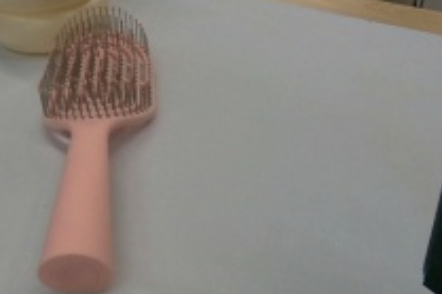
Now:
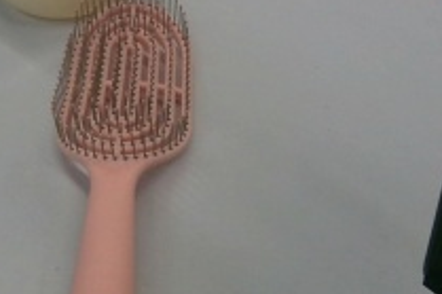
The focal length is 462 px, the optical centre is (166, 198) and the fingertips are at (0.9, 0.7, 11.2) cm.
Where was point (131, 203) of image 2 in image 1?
[104, 147]
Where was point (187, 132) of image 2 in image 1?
[151, 106]
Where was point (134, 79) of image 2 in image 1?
[105, 75]
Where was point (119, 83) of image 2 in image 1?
[93, 78]
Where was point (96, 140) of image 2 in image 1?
[75, 110]
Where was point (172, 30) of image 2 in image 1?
[135, 46]
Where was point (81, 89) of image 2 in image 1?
[63, 82]
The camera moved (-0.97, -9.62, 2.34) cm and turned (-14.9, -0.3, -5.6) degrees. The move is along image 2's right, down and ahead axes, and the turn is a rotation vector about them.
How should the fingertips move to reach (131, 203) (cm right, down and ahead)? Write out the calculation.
Match in image 1: (104, 147)
Lens distortion: small
With the camera's turn undone = (104, 147) rotated by (14.9, 0.3, 5.6) degrees = (114, 13)
Shift in y = 13 − 203 = -190 px
Pixels from centre = 13 − 198 = -185 px
Depth = (focal length × move down − pixels from centre × move ahead) / shift = (462 × (-9.62) − (-185) × 2.34) / (-190) = (-4444.44 − (-432.9)) / (-190) = -4011.54 / (-190) = 21.1 cm
Right of the camera = (x − centre x) × depth / focal length = (131 − 166) × 21.1 / 462 = -1.6 cm
Down from the camera = (y − centre y) × depth / focal length = (203 − 198) × 21.1 / 462 = 0.2 cm
Offset = (right, down, depth) − fingertips = (-1.6, 0.2, 21.1) − (0.9, 0.7, 11.2) = (-2.5, -0.5, 9.9) cm
Between the fingers? no
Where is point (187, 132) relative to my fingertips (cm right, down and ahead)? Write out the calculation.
Match in image 1: (151, 106)
Lens distortion: small
With the camera's turn undone = (151, 106) rotated by (14.9, 0.3, 5.6) degrees = (168, -30)
Shift in y = -30 − 132 = -162 px
Pixels from centre = -30 − 198 = -228 px
Depth = (focal length × move down − pixels from centre × move ahead) / shift = (462 × (-9.62) − (-228) × 2.34) / (-162) = (-4444.44 − (-533.52)) / (-162) = -3910.92 / (-162) = 24.1 cm
Right of the camera = (x − centre x) × depth / focal length = (187 − 166) × 24.1 / 462 = 1.1 cm
Down from the camera = (y − centre y) × depth / focal length = (132 − 198) × 24.1 / 462 = -3.4 cm
Offset = (right, down, depth) − fingertips = (1.1, -3.4, 24.1) − (0.9, 0.7, 11.2) = (0.2, -4.1, 12.9) cm
Between the fingers? no
